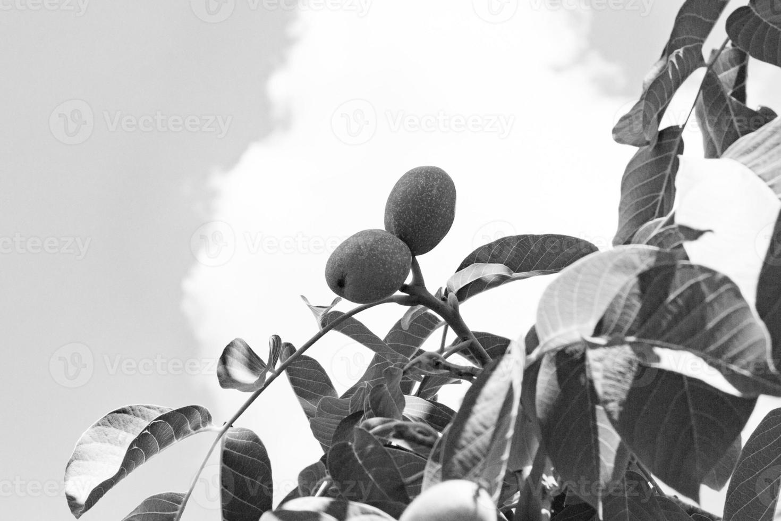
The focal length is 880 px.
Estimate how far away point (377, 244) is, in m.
0.718
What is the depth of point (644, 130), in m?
0.704
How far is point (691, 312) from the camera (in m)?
0.455
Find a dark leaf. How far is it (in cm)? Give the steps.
Position in the image: (668, 416)
Opposite edges: (586, 353), (722, 456)
Size in pixels = sqrt((722 - 586)^2 + (456 - 353)^2) = 171 px
True size: about 9.5 cm
Depth = focal length * true size / size in pixels = 880 * 9.5 / 171 = 48.9 cm
